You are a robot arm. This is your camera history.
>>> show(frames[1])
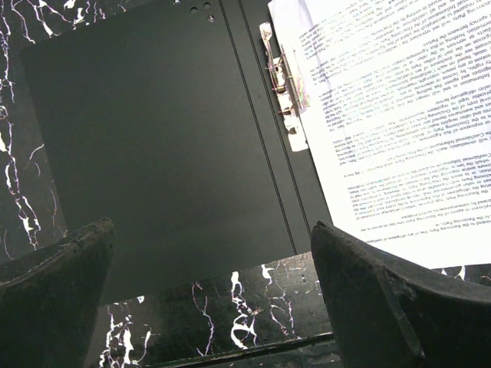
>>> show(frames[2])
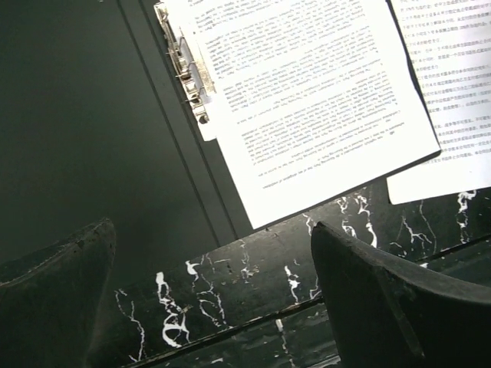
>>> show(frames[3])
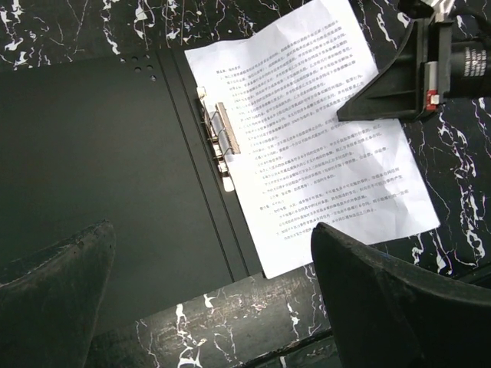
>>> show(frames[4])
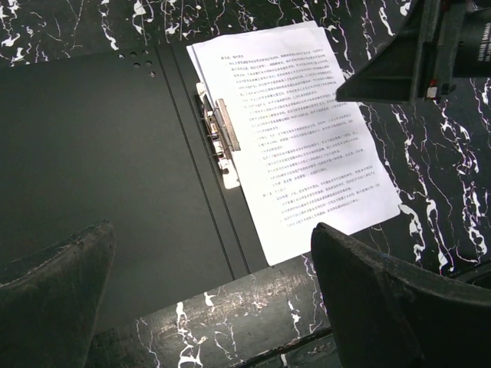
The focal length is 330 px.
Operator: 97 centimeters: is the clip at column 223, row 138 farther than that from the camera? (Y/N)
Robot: N
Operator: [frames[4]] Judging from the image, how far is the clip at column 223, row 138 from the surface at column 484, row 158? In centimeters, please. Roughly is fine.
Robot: Close to 44 centimeters.
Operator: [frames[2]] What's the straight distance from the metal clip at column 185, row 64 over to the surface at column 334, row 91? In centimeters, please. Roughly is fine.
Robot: Close to 15 centimeters.
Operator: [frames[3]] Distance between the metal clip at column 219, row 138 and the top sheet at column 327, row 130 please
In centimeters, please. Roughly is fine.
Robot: Looks like 13 centimeters.
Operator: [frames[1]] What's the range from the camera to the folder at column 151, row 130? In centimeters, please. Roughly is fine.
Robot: About 35 centimeters from the camera.
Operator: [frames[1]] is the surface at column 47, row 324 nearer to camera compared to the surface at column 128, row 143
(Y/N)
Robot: Y
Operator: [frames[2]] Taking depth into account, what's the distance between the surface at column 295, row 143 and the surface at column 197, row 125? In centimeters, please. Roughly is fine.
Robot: They're about 10 centimeters apart.
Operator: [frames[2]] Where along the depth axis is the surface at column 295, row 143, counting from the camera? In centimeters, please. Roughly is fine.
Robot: 34 centimeters from the camera.
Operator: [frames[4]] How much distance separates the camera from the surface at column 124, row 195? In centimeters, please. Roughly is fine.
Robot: 36 centimeters from the camera.
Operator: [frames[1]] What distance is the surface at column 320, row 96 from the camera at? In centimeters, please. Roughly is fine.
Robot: Close to 35 centimeters.
